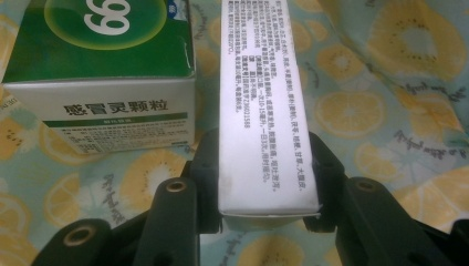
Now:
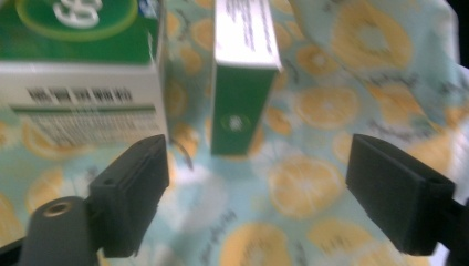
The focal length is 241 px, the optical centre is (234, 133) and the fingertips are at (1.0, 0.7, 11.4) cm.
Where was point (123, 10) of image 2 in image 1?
[152, 13]
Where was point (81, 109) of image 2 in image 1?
[114, 119]
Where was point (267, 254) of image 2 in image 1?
out of view
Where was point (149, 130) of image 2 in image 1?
[178, 134]
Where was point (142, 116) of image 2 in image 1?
[172, 123]
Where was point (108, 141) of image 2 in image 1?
[136, 146]
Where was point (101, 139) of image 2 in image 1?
[128, 145]
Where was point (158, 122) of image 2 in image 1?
[188, 127]
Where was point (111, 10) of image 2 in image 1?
[140, 14]
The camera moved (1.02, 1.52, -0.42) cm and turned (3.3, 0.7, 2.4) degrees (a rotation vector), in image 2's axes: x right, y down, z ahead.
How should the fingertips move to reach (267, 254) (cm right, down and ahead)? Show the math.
Match in image 1: out of view, so can't triangulate
Depth ≈ 14.8 cm
Right of the camera = (x - centre x) · depth / focal length = (267 - 234) · 14.8 / 241 = 2.0 cm
Down from the camera = (y - centre y) · depth / focal length = (254 - 133) · 14.8 / 241 = 7.4 cm
From the fingertips = (right, down, depth) - fingertips = (2.0, 7.4, 14.8) - (1.0, 0.7, 11.4) = (1.0, 6.7, 3.4) cm
Between the fingers? no
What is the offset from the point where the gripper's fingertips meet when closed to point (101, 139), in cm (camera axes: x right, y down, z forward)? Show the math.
Match in image 1: (128, 145)
Lens distortion: small
Corrected for the turn = (128, 145) rotated by (-3.3, -0.7, -2.4) degrees = (125, 164)
Disparity in y = 164 - 139 = 25 px
Pixels from centre = 164 - 133 = 31 px
Depth = (focal length · move down - pixels from centre · move ahead) / disparity = (241 · 1.52 - 31 · (-0.42)) / 25 = (366.32 - (-13.02)) / 25 = 379.34 / 25 = 15.2 cm
Right of the camera = (x - centre x) · depth / focal length = (101 - 234) · 15.2 / 241 = -8.4 cm
Down from the camera = (y - centre y) · depth / focal length = (139 - 133) · 15.2 / 241 = 0.4 cm
From the fingertips = (right, down, depth) - fingertips = (-8.4, 0.4, 15.2) - (1.0, 0.7, 11.4) = (-9.4, -0.3, 3.8) cm
Between the fingers? no
